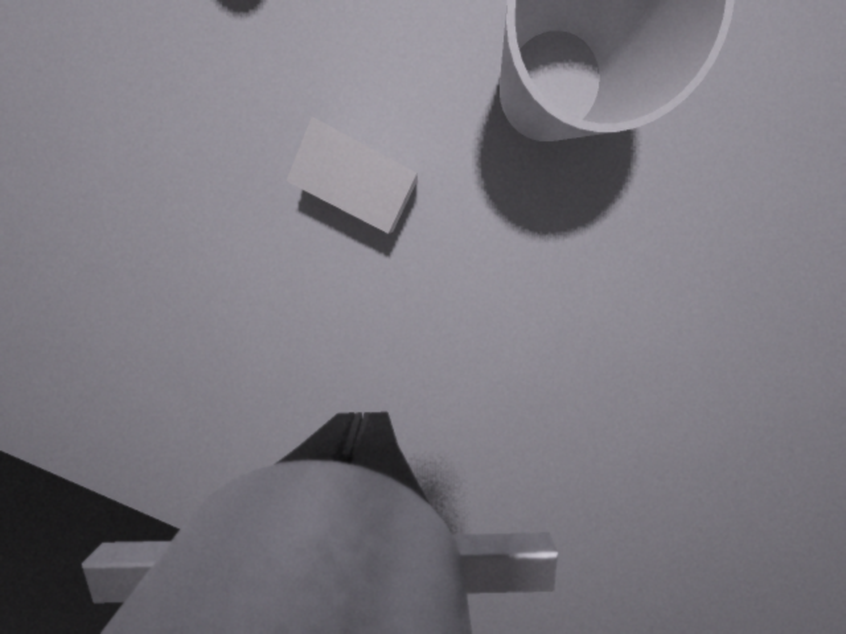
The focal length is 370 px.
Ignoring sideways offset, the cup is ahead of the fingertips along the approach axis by 10.5 cm.
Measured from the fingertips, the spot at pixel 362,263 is 12.4 cm away.
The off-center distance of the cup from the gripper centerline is 11.8 cm to the right.
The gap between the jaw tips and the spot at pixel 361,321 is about 11.6 cm.
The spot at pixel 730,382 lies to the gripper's right.
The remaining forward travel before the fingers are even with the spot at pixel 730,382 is 10.9 cm.
